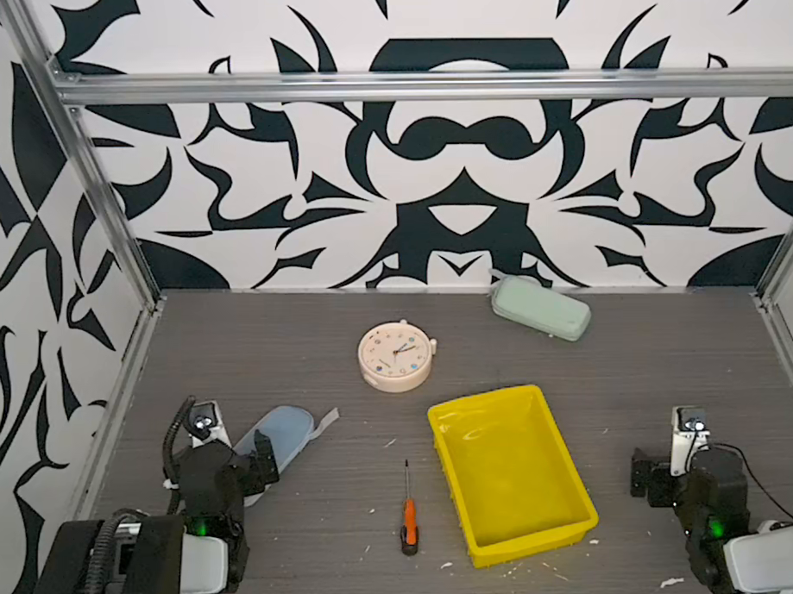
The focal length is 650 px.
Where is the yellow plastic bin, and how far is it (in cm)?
(518, 489), 98.7 cm
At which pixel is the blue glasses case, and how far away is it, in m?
(289, 428), 1.018 m
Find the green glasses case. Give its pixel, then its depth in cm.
(522, 301), 119.3 cm
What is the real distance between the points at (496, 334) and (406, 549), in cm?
43.5
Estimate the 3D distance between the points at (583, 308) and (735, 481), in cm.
50.2
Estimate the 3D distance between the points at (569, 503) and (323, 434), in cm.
39.1
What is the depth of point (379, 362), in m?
1.096
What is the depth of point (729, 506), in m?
0.740
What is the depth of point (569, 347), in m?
1.152
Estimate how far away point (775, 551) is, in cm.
62.2
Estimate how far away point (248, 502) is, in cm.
94.0
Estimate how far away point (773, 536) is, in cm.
62.8
